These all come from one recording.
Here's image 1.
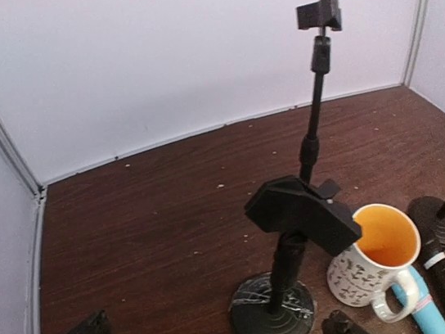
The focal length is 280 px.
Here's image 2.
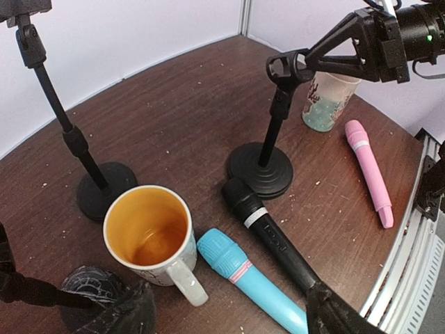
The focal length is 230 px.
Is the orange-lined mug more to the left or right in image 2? left
